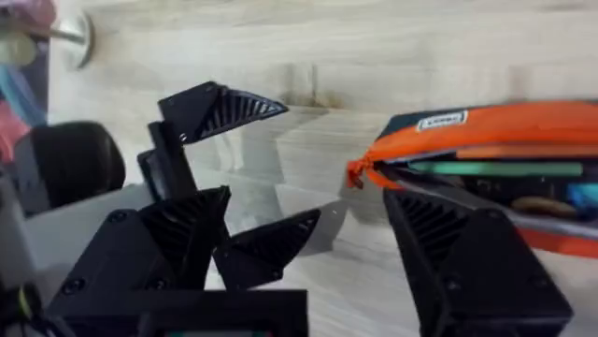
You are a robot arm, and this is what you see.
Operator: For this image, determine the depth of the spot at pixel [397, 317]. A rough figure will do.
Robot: 34 cm
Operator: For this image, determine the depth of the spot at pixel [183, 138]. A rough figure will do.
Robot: 28 cm
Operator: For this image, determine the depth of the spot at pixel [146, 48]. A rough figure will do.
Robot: 51 cm
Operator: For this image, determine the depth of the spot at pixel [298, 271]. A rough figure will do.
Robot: 40 cm
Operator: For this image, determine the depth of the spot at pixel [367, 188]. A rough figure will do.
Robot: 35 cm
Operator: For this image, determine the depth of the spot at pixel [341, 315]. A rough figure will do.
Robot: 37 cm
